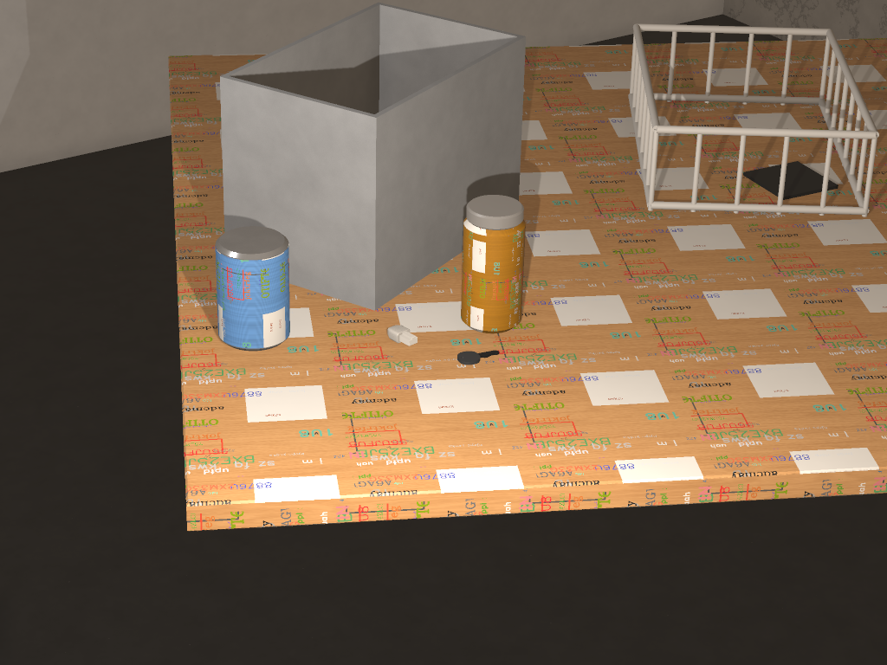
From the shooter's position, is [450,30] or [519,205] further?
[450,30]

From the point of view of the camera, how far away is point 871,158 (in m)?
2.368

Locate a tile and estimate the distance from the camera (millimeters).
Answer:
(794, 180), 2482 millimeters

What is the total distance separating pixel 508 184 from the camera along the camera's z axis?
234.4 cm

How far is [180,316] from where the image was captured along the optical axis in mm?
2140

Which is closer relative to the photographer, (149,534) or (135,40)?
(149,534)

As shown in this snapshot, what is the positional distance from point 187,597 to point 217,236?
3.557 feet

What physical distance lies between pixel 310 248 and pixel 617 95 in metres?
0.710

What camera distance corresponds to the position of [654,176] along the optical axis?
2.383 m

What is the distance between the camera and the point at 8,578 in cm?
328.1

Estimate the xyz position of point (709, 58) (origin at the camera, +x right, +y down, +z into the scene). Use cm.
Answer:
(35.2, -36.3, 268.7)

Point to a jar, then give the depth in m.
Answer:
[493, 263], 2.076 m

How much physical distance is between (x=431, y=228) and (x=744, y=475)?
507 millimetres

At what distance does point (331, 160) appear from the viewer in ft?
6.932

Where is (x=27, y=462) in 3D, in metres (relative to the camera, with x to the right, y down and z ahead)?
(-0.737, 0.231, 3.596)

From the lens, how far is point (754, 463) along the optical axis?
1903 mm

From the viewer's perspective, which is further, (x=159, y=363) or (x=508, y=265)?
(x=159, y=363)

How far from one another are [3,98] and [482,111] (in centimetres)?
263.6

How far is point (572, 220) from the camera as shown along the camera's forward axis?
7.794 feet
